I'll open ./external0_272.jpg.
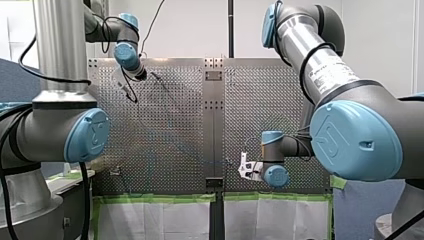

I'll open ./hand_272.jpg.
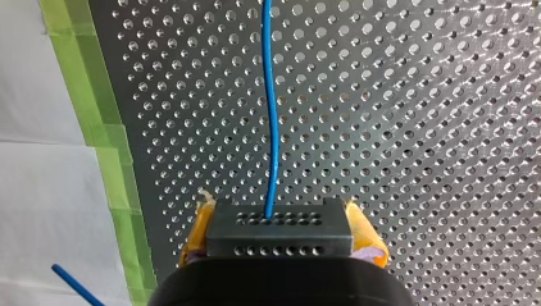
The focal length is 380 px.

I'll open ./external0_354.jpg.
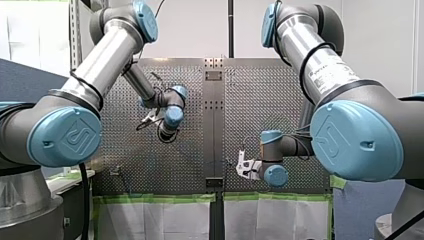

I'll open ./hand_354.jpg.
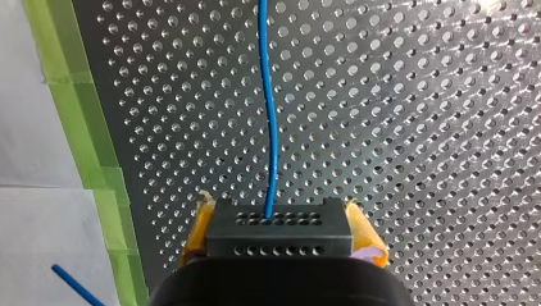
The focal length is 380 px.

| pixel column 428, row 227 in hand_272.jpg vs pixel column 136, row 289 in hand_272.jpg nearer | Pixel column 428, row 227 in hand_272.jpg |
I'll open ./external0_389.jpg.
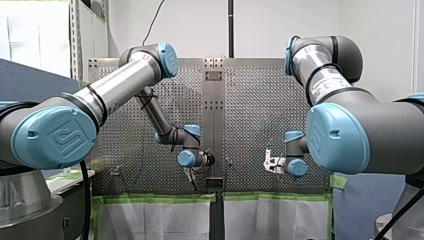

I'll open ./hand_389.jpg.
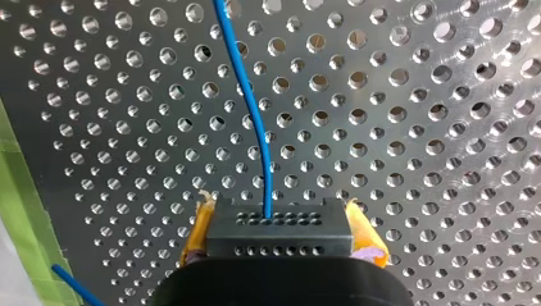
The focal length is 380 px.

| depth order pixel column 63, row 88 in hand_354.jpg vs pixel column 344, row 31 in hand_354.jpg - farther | Pixel column 63, row 88 in hand_354.jpg |
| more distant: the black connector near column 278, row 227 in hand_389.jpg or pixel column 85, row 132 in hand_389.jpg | Pixel column 85, row 132 in hand_389.jpg |
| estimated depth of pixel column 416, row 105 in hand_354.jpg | 36 centimeters |
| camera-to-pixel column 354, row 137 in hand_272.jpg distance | 38 centimeters |
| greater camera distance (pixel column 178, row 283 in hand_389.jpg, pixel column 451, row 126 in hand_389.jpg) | Pixel column 451, row 126 in hand_389.jpg |
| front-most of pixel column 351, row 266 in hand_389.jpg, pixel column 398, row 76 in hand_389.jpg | Pixel column 351, row 266 in hand_389.jpg |
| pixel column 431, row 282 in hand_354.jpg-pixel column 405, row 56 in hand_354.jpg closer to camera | Pixel column 405, row 56 in hand_354.jpg |
